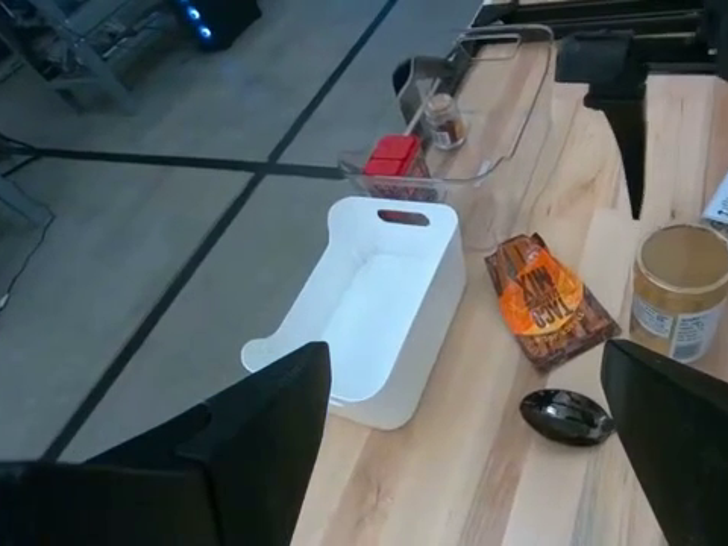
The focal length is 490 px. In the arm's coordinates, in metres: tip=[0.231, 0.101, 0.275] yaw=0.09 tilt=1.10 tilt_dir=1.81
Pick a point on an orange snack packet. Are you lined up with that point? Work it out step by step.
Orange snack packet: at (558, 320)
Spot straight below the gripper: below the picture
Offset right in the picture ≈ 0.024 m
Offset up in the picture ≈ 0.202 m
Picture right, in the arm's axes = (cos(yaw), sin(yaw)) = (cos(0.09), sin(0.09)) = (0.996, 0.090)
Picture up, in the arm's axes = (-sin(yaw), cos(yaw)) = (-0.090, 0.996)
Move = offset right × picture right + offset up × picture up = 0.024 × (0.996, 0.090) + 0.202 × (-0.090, 0.996) = (0.006, 0.203) m
New position = tip + move = (0.231, 0.101) + (0.006, 0.203) = (0.237, 0.304) m
Distance to move = √(0.006² + 0.203²) = 0.203 m
Lined up (within 0.02 m)? 0.203 ≥ 0.02, so no
